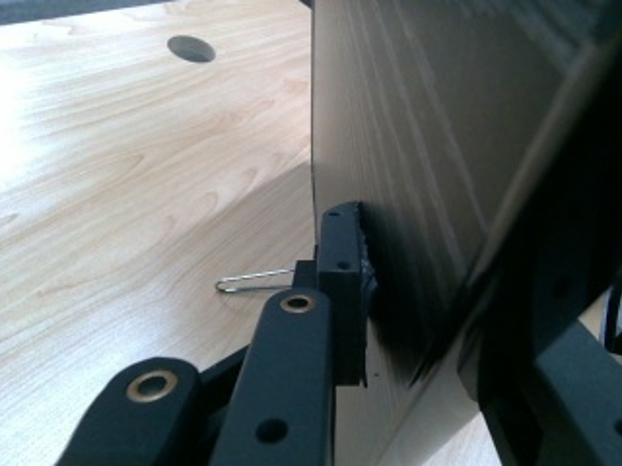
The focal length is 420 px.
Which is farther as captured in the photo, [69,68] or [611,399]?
[69,68]

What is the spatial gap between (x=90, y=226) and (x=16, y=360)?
0.311 ft

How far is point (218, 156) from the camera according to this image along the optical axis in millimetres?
377

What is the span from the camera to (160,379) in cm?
6.4

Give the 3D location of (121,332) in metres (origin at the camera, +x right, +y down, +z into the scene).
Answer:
(-0.112, 0.059, 0.260)

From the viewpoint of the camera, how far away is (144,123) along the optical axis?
1.223 ft

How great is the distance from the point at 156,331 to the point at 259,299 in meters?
0.07

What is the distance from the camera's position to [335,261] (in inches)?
3.47

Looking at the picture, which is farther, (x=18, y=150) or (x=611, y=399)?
(x=18, y=150)

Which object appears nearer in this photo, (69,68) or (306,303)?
(306,303)

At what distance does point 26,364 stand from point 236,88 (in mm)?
314

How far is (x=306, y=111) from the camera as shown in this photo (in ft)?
1.51

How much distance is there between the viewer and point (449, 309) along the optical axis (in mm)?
56

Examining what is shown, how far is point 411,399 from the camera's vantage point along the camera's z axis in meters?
0.07

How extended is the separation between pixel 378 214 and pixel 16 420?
22.5 centimetres

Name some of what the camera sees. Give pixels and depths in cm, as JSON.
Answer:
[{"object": "thin board", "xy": [399, 175], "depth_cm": 7.9}]

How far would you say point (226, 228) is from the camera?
33.2cm

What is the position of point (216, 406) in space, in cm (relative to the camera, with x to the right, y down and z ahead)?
(-1.5, 2.8, 6.9)
